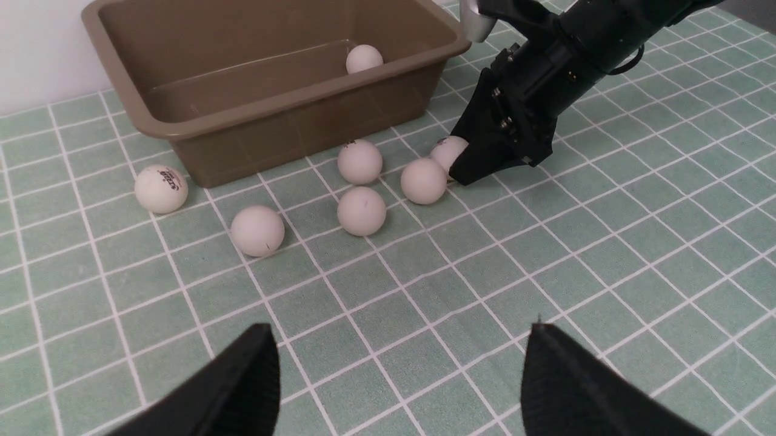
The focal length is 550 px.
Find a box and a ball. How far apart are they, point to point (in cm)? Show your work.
Box: at (235, 86), depth ≈ 58.5 cm
Ball: at (160, 182), depth ≈ 43.2 cm
Difference across the image ≈ 11.5 cm
Depth difference = 58.5 - 43.2 = 15.3 cm
Straight-line distance = √(difference across the image² + depth difference²) = √(11.5² + 15.3²) = 19.1 cm
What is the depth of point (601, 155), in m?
0.556
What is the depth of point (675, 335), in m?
0.414
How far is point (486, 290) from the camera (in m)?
0.428
